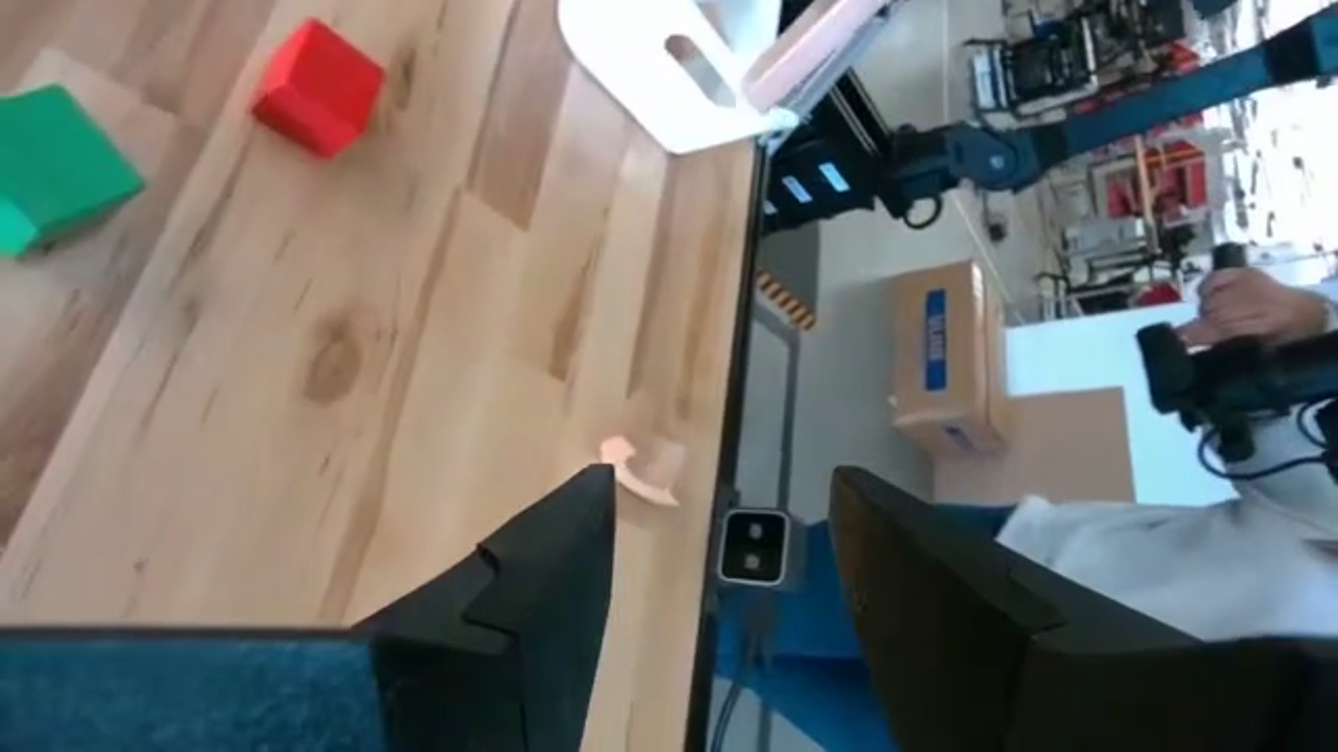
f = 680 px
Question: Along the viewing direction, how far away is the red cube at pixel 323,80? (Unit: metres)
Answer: Around 0.235 m.

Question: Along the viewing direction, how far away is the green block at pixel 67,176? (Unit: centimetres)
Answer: It's 17.7 cm away.

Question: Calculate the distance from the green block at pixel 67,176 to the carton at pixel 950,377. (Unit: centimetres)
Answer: Best guess: 330.2 cm.

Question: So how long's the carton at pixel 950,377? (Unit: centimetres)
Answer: Looks like 93.5 cm.

